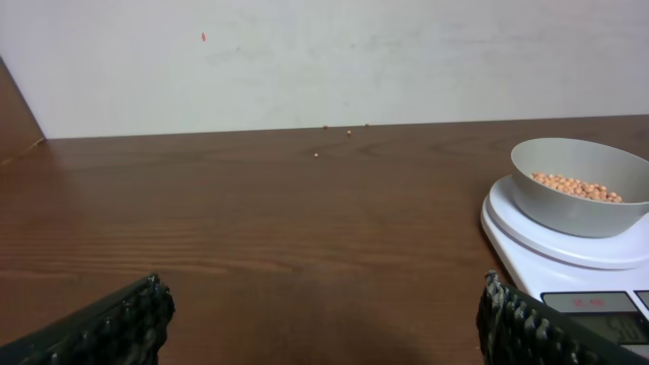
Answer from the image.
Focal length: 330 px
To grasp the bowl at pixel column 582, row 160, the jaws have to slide right.
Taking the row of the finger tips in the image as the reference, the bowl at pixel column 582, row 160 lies above it.
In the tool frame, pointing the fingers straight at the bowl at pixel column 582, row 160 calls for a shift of 263 mm to the right and 55 mm down.
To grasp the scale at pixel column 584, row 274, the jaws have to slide right.
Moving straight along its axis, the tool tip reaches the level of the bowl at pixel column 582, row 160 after 243 mm.
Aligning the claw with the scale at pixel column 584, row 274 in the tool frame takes 211 mm to the right and 113 mm down.
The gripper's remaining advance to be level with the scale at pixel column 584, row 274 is 138 mm.
